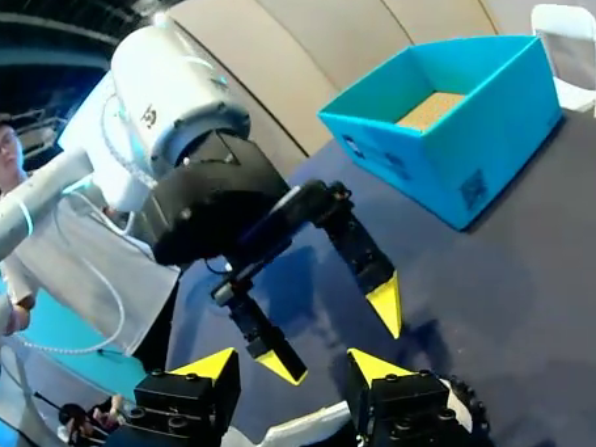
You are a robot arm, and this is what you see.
Question: In three-dimensional space, how far apart are the point at [134, 202] and the point at [354, 47] (m)? Just the number.
Answer: 2.169

Question: What distance separates the point at [131, 380] from the point at [498, 312] (m)? Just the number.
Answer: 2.802

Question: How far into the scene is the point at [354, 47], counting from the camera (m)? Just the number.
Answer: 1.834

Question: Please determine how far apart the point at [300, 308] and the point at [404, 147] are. In m, please. Just the number.
Answer: 0.271

Question: The point at [300, 308] vs the point at [498, 312]: how much deeper into the scene is the first (m)? Just the number.
Answer: 0.198

Question: Checking: how far is the point at [147, 414] from my camera right now (m)? Just the number.
Answer: 0.062

Question: Checking: how far is the point at [404, 147] from my camera right now (m)? Just the number.
Answer: 0.293

Question: How far into the scene is the point at [134, 202], counting from the camera (m)? Just the number.
Answer: 0.274

